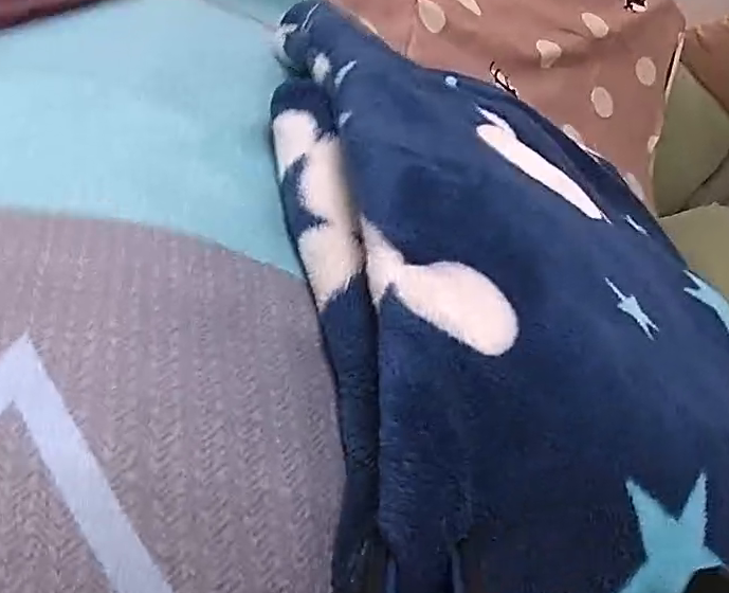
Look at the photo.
Estimate how far from the lens the point at <238, 123> is.
A) 4.3 cm
B) 14.1 cm
C) 7.8 cm
D) 25.6 cm
=> D)
Depth estimate for the navy fleece garment at pixel <521, 347>, please.
A) 15.3 cm
B) 7.3 cm
C) 31.9 cm
=> A)
Between the point at <13, 75> and the point at <696, 143>, which is at greater depth?
A) the point at <13, 75>
B) the point at <696, 143>
=> B)
Judging by depth only, is the point at <95, 519> nearer to the viewer than the point at <562, 429>?
A) No
B) Yes
=> B)
